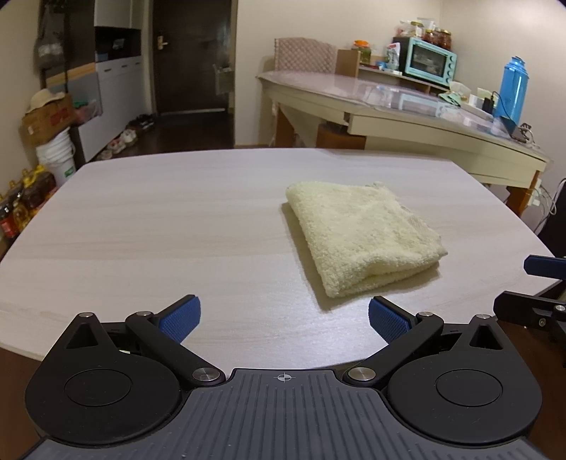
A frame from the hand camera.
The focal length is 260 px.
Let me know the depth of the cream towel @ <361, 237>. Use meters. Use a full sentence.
Along the camera's viewing axis, the cream towel @ <361, 237> is 0.239 m out.
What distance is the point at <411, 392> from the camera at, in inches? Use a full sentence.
The depth of the point at <411, 392> is 2.0 in.
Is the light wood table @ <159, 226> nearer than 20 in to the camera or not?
Yes.
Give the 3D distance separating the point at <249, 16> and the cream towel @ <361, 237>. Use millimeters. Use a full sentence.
The straight-line distance between the point at <249, 16> and the cream towel @ <361, 237> is 1866 mm.
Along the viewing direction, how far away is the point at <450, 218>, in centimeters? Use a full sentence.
Seen from the camera, the point at <450, 218> lies at a depth of 31.9 cm.
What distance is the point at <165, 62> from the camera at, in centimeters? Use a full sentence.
From where the picture was taken, the point at <165, 62> is about 254.3 cm away.
